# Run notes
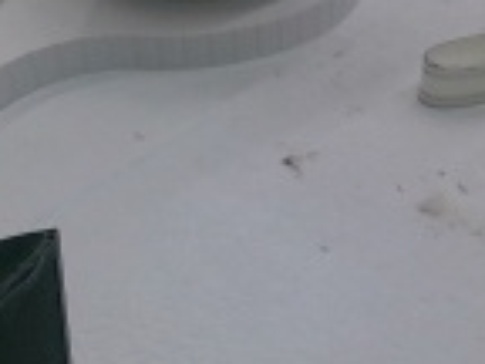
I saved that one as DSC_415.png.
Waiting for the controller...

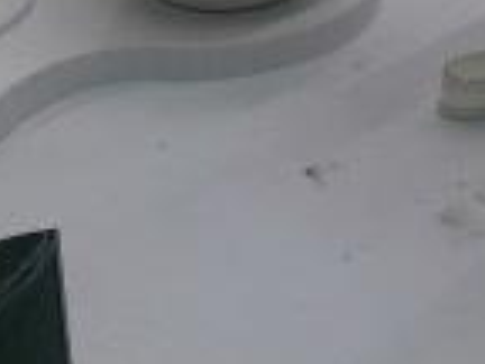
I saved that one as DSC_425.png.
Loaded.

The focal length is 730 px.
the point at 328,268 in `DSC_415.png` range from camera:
22 centimetres
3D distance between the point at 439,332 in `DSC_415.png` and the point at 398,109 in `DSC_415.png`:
11 centimetres
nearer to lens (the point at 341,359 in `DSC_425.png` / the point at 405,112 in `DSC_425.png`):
The point at 341,359 in `DSC_425.png`
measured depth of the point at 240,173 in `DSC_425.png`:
27 centimetres
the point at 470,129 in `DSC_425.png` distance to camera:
28 centimetres
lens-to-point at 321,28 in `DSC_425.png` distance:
33 centimetres
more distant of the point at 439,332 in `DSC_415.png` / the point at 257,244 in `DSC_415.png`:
The point at 257,244 in `DSC_415.png`
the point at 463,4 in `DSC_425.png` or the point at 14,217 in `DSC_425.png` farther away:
The point at 463,4 in `DSC_425.png`
